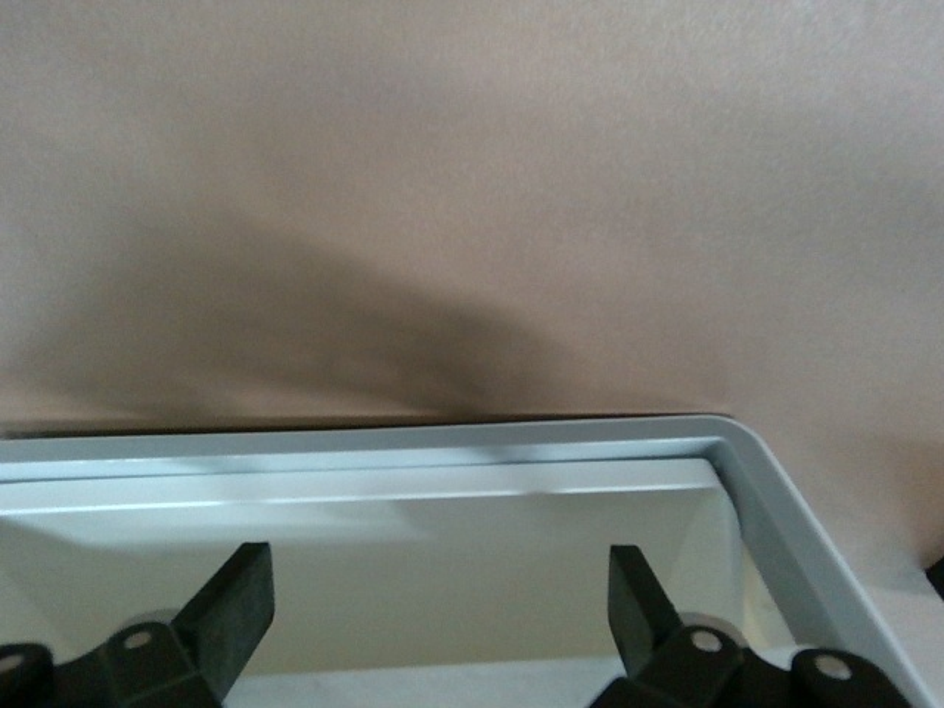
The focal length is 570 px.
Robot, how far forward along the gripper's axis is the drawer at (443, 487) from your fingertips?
2.2 centimetres or so.
